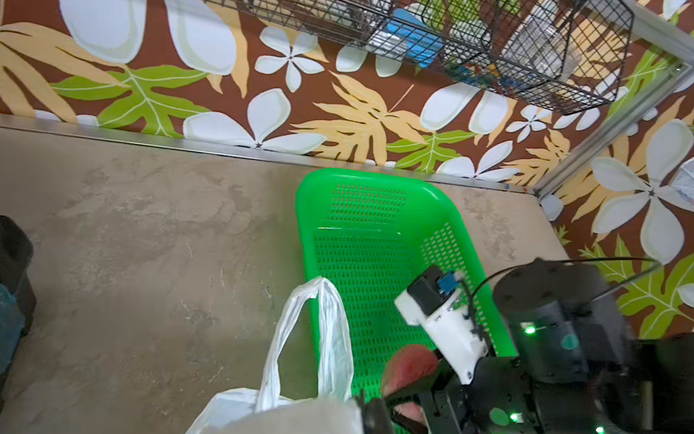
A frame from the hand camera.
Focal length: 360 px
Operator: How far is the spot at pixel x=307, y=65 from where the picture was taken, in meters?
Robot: About 0.528 meters from the camera.
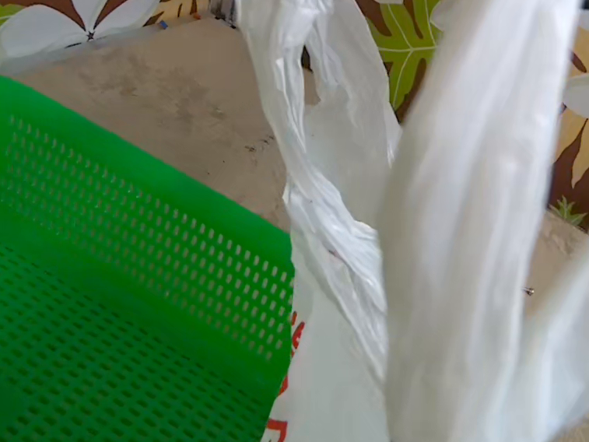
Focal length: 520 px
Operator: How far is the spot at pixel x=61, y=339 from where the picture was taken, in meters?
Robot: About 0.412 meters from the camera.
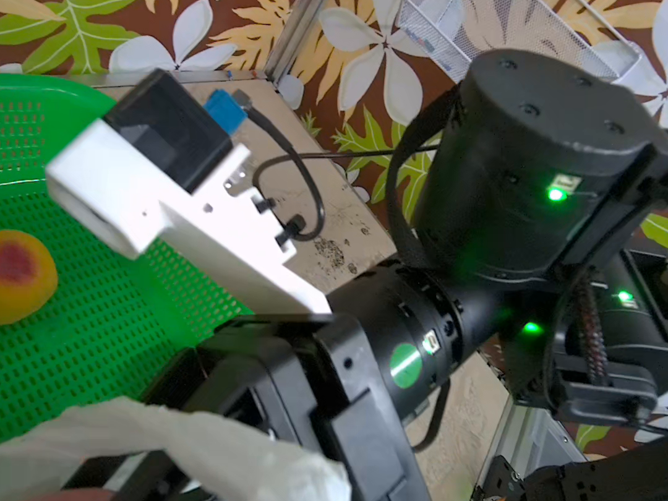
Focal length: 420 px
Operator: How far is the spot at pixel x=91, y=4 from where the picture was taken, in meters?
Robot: About 0.523 meters from the camera.
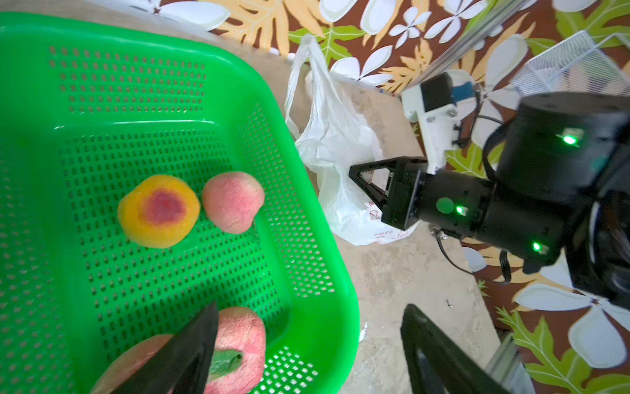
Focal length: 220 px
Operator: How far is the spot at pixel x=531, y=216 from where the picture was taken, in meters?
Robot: About 0.175 meters from the camera.
